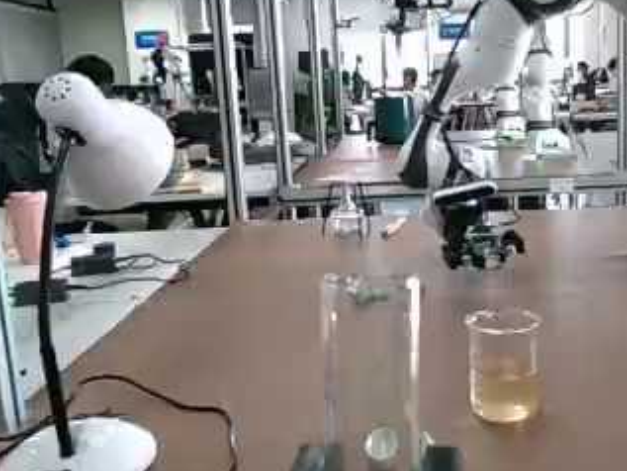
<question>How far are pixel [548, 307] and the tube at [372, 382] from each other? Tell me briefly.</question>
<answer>Straight-line distance, pixel [548, 307] to the tube at [372, 382]: 3.3 feet.</answer>
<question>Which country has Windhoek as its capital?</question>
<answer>Namibia</answer>
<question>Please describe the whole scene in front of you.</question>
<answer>A brown tabletop holds a tall clear glass cylinder, a beaker with pale yellow liquid and a small glass flask further back, with a white desk lamp on the left. A white robot arm with a black gripper reaches in from the upper right. Behind it is a busy lab or office with metal posts, more desks, equipment and a few people.</answer>
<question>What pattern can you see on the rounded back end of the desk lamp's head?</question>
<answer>It has a cluster of small dark holes or dots.</answer>
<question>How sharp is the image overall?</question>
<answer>Rather soft and slightly blurry</answer>
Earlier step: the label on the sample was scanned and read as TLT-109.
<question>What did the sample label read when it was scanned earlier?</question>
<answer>The sample label read TLT-109.</answer>
